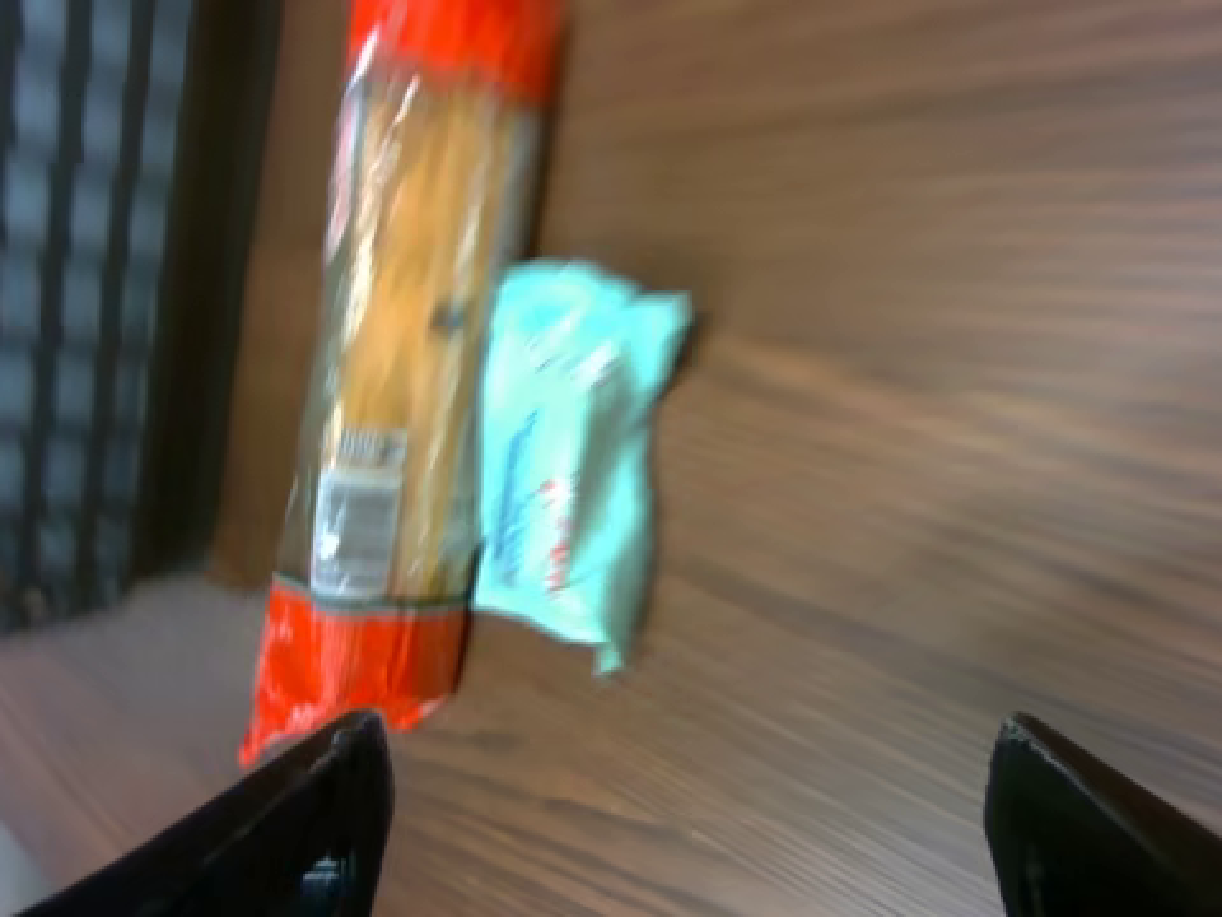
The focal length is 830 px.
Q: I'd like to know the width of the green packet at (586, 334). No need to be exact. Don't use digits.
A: six centimetres
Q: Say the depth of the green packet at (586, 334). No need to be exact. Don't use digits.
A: twenty-six centimetres
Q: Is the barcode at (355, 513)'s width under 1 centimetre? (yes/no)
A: no
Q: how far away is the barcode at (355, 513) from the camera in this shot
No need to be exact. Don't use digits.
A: twenty-eight centimetres
